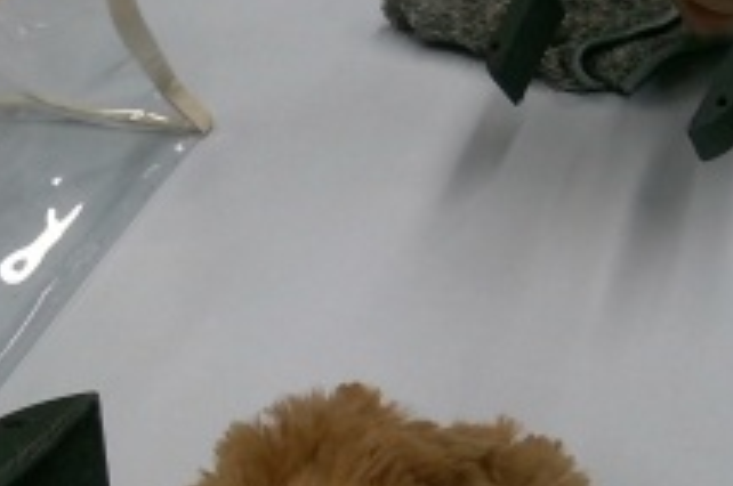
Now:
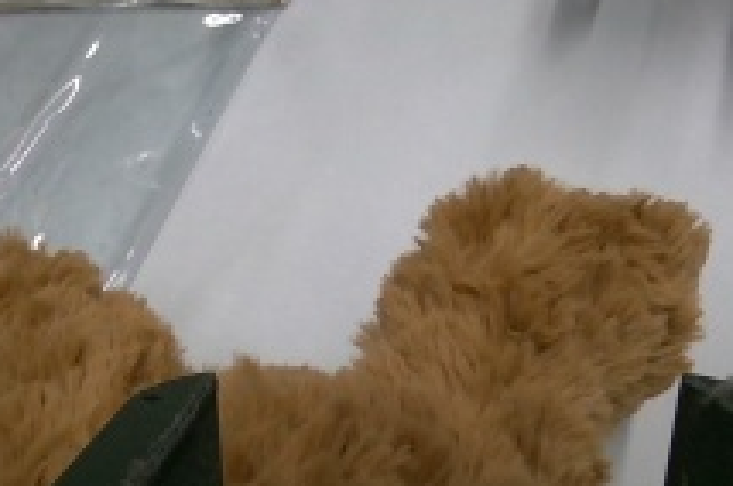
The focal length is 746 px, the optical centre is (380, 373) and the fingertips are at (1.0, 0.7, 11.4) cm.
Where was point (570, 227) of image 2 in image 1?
[389, 483]
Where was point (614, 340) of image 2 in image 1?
out of view
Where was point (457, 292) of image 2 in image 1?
out of view
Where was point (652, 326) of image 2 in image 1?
out of view
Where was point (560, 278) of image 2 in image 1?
out of view
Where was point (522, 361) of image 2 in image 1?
out of view
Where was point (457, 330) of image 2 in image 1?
out of view
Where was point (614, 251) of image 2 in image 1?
out of view
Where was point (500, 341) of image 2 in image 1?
out of view
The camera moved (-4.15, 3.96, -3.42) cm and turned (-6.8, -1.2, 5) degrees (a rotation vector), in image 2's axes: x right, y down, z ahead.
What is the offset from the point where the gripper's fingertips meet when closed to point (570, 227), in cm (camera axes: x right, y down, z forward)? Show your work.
In image 1: (389, 483)
Lens distortion: small
With the camera's turn undone = (389, 483) rotated by (6.8, 1.2, -5) degrees = (410, 392)
Shift in y = 392 − 227 = 165 px
Pixels from centre = 392 − 373 = 19 px
Depth = (focal length × move down − pixels from centre × move ahead) ÷ shift = (746 × 3.96 − 19 × (-3.42)) ÷ 165 = (2954.16 − (-64.98)) ÷ 165 = 3019.14 ÷ 165 = 18.3 cm
Right of the camera = (x − centre x) × depth ÷ focal length = (570 − 380) × 18.3 ÷ 746 = 4.7 cm
Down from the camera = (y − centre y) × depth ÷ focal length = (227 − 373) × 18.3 ÷ 746 = -3.6 cm
Offset = (right, down, depth) − fingertips = (4.7, -3.6, 18.3) − (1.0, 0.7, 11.4) = (3.7, -4.3, 6.9) cm
Between the fingers? no
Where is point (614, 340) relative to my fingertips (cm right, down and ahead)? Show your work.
In image 1: out of view, so can't triangulate
Depth ≈ 17.7 cm
Right of the camera = (x − centre x) × depth ÷ focal length = (614 − 380) × 17.7 ÷ 746 = 5.6 cm
Down from the camera = (y − centre y) × depth ÷ focal length = (340 − 373) × 17.7 ÷ 746 = -0.8 cm
Offset = (right, down, depth) − fingertips = (5.6, -0.8, 17.7) − (1.0, 0.7, 11.4) = (4.6, -1.5, 6.3) cm
Between the fingers? no
